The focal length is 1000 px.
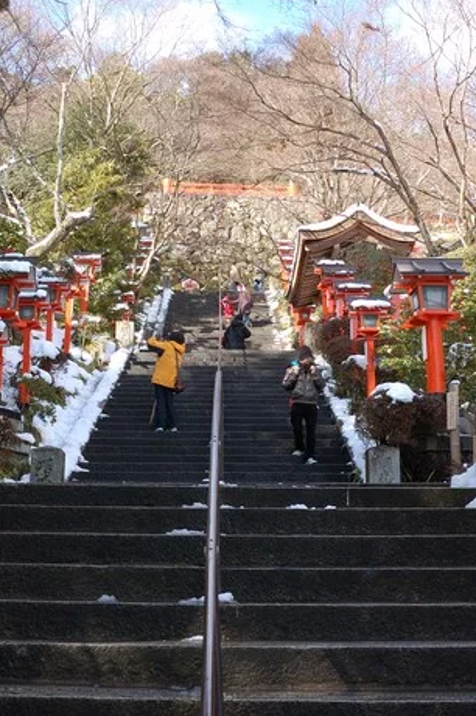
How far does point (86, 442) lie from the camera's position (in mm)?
13478

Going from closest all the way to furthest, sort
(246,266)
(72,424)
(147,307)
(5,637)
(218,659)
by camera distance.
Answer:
1. (218,659)
2. (5,637)
3. (72,424)
4. (147,307)
5. (246,266)

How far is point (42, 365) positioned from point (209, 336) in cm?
902

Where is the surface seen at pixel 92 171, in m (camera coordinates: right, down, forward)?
(-3.47, -4.44, 23.70)

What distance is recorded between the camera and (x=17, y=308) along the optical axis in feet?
43.4

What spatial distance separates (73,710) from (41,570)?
112 centimetres

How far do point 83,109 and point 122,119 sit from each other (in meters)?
1.18

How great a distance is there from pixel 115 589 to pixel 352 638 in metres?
1.17

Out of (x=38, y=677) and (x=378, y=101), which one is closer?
(x=38, y=677)

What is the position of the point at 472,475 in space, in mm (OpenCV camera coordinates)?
(1563, 783, 6738)

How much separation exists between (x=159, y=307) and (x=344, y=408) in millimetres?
14802

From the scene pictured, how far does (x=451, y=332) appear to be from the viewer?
48.8 feet

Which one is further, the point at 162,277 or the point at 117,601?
the point at 162,277

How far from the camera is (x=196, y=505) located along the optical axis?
20.5 feet

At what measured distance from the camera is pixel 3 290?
11.9m

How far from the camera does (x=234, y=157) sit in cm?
3084

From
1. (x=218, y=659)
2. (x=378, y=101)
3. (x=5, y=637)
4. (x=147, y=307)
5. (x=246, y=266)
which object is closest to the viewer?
(x=218, y=659)

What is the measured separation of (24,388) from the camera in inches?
543

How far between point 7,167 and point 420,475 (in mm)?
10980

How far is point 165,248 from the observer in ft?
106

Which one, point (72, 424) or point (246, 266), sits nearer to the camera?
point (72, 424)

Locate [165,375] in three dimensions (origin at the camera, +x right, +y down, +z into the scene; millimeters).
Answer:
(-930, 227, 12827)

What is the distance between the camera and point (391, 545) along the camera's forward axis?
540 centimetres
